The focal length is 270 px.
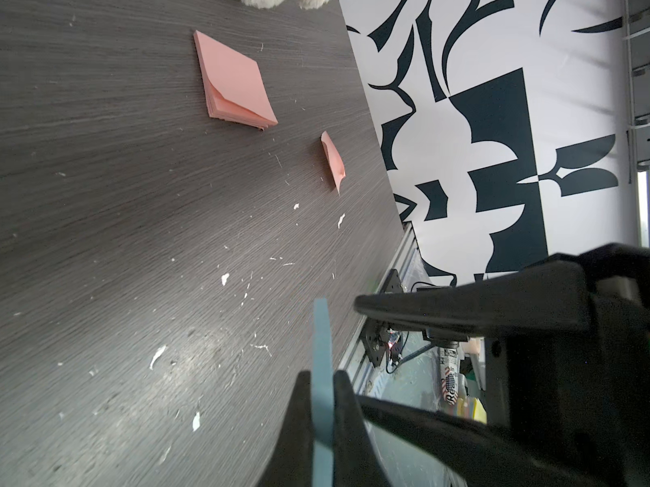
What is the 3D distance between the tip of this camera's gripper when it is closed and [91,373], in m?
0.15

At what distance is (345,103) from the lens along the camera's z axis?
20.29 inches

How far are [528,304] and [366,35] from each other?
0.70m

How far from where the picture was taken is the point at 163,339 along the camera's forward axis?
19.7cm

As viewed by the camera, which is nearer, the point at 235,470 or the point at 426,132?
the point at 235,470

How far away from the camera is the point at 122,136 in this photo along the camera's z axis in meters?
0.19

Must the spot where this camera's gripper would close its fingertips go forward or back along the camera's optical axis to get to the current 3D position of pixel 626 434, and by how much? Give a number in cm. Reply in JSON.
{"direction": "back", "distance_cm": 1.7}

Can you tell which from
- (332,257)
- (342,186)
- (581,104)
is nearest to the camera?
(332,257)

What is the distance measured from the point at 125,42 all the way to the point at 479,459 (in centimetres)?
30.5

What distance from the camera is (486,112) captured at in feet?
1.91

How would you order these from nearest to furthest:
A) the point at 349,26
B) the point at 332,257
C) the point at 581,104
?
1. the point at 332,257
2. the point at 581,104
3. the point at 349,26

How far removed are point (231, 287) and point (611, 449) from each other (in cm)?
23.9

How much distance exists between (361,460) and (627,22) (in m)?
0.72

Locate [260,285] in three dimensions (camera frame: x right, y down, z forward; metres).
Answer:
(-0.067, 0.040, 0.280)

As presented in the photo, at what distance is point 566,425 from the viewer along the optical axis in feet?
0.32

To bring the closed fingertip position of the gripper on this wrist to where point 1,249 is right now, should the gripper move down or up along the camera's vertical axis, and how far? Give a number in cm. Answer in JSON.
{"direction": "up", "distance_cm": 4.4}

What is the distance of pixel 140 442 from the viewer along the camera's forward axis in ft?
0.58

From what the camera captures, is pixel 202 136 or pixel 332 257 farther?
pixel 332 257

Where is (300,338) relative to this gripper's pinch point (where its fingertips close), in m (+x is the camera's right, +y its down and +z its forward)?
(-0.027, 0.057, 0.226)

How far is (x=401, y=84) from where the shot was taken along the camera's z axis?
0.63 m

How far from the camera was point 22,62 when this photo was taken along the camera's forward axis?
14.9 centimetres

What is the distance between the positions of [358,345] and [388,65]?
0.58 meters

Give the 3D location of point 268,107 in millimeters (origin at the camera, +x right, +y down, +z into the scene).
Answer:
(-64, -143, 300)

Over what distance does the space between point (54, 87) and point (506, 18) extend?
0.69 m

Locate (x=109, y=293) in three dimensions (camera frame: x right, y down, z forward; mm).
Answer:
(-139, 30, 173)

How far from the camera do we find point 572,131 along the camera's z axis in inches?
21.05

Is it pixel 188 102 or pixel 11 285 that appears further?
pixel 188 102
